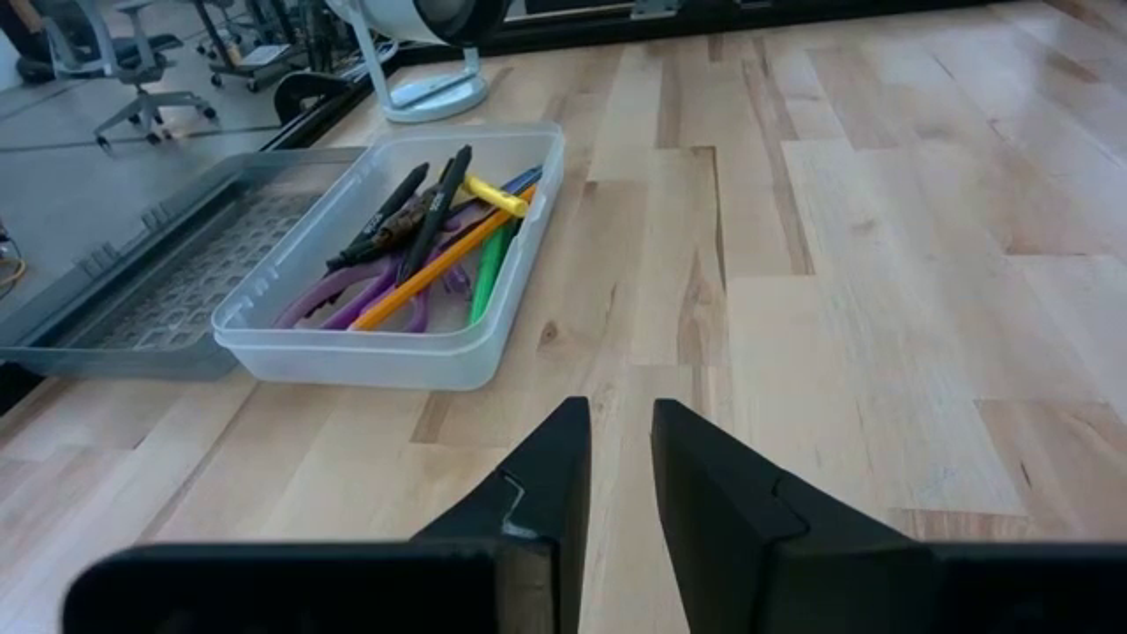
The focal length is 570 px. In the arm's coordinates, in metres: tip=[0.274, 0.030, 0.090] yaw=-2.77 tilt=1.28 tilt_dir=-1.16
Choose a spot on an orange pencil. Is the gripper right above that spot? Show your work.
Orange pencil: at (377, 314)
Spot straight below the gripper: below the picture
Gap right in the picture: about -0.114 m
Gap up in the picture: about 0.150 m
Picture right, in the arm's axes = (cos(yaw), sin(yaw)) = (cos(-2.77), sin(-2.77)) = (-0.932, -0.363)
Picture up, in the arm's axes = (-sin(yaw), cos(yaw)) = (0.363, -0.932)
Move = gap right * picture right + gap up * picture up = -0.114 * (-0.932, -0.363) + 0.150 * (0.363, -0.932) = (0.161, -0.098) m
Goal = tip + move = (0.274, 0.030) + (0.161, -0.098) = (0.435, -0.068) m
Distance to move = sqrt(0.161^2 + (-0.098)^2) = 0.188 m
Lined up (within 0.02 m)? 0.188 >= 0.02, so no
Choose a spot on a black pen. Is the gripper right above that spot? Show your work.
Black pen: at (455, 168)
Spot straight below the gripper: below the picture
Gap right in the picture: about -0.086 m
Gap up in the picture: about 0.259 m
Picture right, in the arm's axes = (cos(yaw), sin(yaw)) = (cos(-2.77), sin(-2.77)) = (-0.932, -0.363)
Picture up, in the arm's axes = (-sin(yaw), cos(yaw)) = (0.363, -0.932)
Move = gap right * picture right + gap up * picture up = -0.086 * (-0.932, -0.363) + 0.259 * (0.363, -0.932) = (0.174, -0.210) m
Goal = tip + move = (0.274, 0.030) + (0.174, -0.210) = (0.448, -0.180) m
Distance to move = sqrt(0.174^2 + (-0.210)^2) = 0.273 m
Lined up (within 0.02 m)? 0.273 >= 0.02, so no
